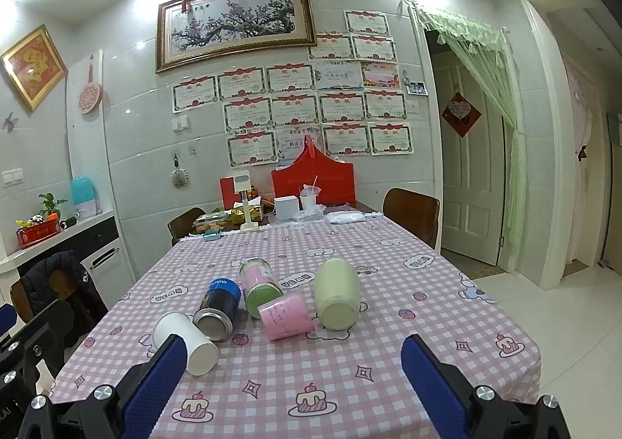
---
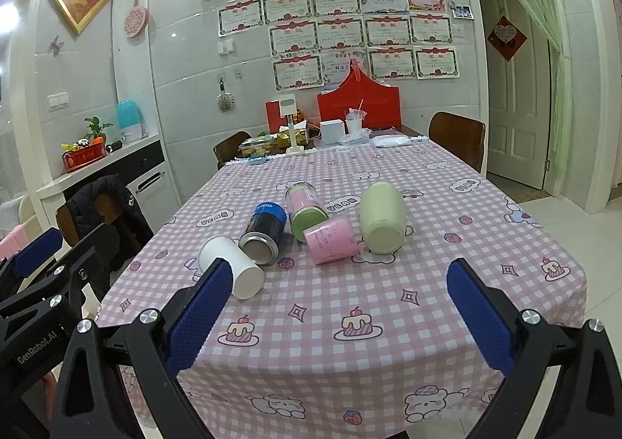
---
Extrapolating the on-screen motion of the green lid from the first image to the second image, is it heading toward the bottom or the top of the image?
the top
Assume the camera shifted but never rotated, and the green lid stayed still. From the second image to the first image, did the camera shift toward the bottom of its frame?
no
